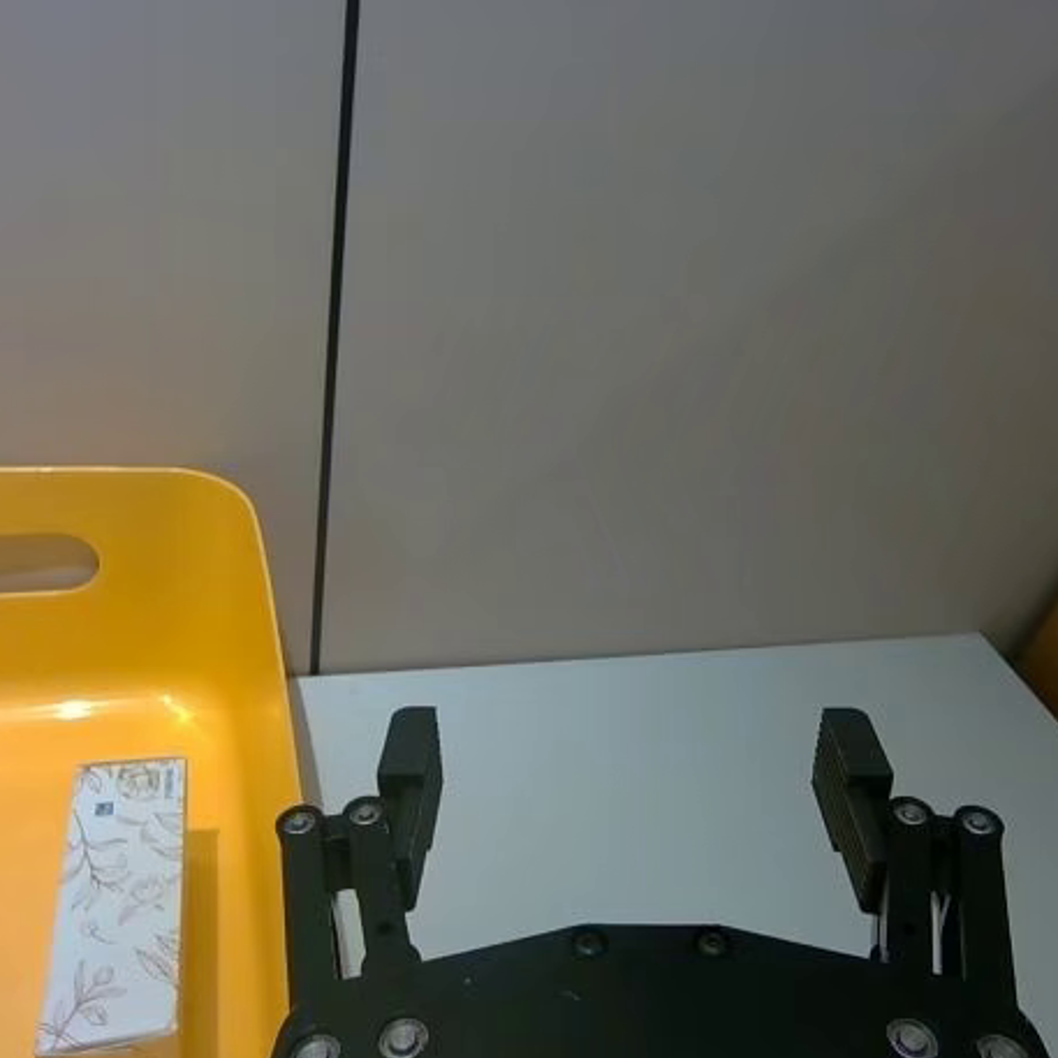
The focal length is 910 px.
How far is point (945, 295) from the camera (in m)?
0.41
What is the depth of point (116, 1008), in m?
0.25
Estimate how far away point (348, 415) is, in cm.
36.3
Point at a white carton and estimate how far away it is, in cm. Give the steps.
Position in the image: (112, 1008)
Edge pixels: (54, 932), (179, 935)
Size in pixels = √((179 − 54)² + (935 − 932)²) = 125 px
Actual size ≈ 3.4 cm
Distance = focal length × actual size / size in pixels = 910 × 3.4 / 125 = 24.8 cm
